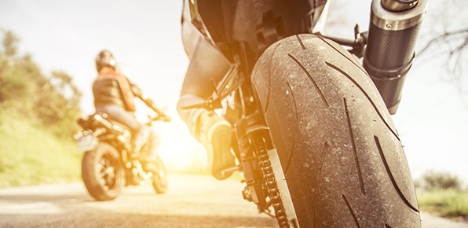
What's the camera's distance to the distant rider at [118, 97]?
453.3 cm
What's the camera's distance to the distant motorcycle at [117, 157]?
413.4 cm
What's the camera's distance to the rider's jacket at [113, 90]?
447.6 cm
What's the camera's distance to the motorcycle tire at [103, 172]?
396.1 cm
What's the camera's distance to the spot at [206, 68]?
201.1 cm
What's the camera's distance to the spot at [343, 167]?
126.6 cm
